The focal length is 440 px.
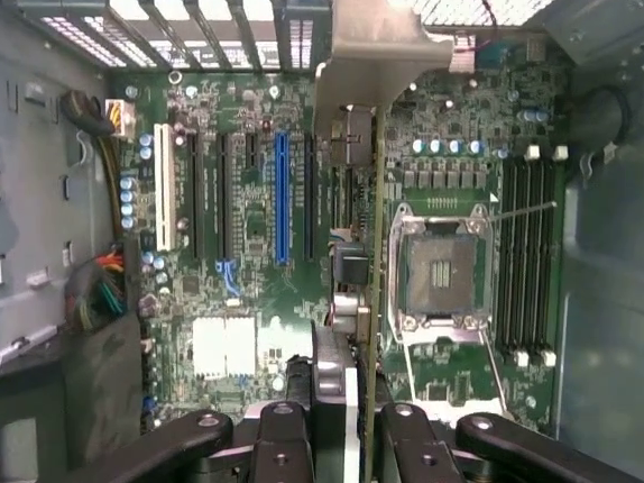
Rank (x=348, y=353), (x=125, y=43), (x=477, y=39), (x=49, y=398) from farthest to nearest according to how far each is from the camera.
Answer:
(x=477, y=39)
(x=125, y=43)
(x=49, y=398)
(x=348, y=353)

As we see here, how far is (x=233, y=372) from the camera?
321 mm

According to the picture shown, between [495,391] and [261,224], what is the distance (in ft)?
0.710

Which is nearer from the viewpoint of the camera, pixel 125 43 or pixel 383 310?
pixel 125 43

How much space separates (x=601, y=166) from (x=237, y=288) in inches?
10.16

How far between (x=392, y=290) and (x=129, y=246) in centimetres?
18.8

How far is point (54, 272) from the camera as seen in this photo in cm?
24.2

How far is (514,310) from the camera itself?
1.076 feet

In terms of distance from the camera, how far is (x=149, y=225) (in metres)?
0.312

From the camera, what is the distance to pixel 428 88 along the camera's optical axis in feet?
1.027

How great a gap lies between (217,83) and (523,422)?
339 mm

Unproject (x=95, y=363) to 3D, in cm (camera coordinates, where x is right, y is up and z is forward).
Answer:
(-12.3, -6.6, 23.7)

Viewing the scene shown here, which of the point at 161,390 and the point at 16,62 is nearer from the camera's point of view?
the point at 16,62

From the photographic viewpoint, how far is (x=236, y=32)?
0.774ft

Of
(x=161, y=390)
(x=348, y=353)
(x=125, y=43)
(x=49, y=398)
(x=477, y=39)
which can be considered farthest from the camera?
(x=161, y=390)

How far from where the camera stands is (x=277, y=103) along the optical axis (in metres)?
0.310

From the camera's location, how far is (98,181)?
29.1 cm

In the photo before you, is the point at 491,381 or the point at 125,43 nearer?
the point at 125,43

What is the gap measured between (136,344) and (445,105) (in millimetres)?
268

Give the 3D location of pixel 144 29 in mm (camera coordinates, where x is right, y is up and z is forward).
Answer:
(-94, 112, 228)

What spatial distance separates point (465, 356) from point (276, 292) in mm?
148

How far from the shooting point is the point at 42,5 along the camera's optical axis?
0.196m

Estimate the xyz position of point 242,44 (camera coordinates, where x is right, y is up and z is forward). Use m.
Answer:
(-0.046, 0.115, 0.254)
